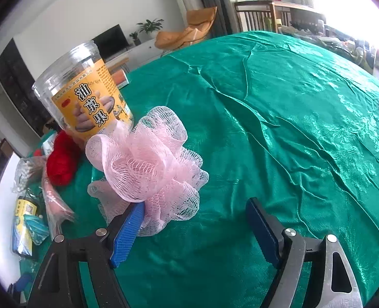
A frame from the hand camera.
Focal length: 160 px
How far into the scene is point (212, 86), counting from the camera? Answer in inches. Answer: ~10.1 inches.
Identify the one closer to the camera: point (168, 248) or the green tablecloth near (286, 115). Answer: Point (168, 248).
Compute the depth of point (223, 151) in camera coordinates. Answer in inches. Answer: ~6.6 inches.
From the viewpoint of this shot, is point (184, 90) under 20 inches away? Return a boolean. Answer: True
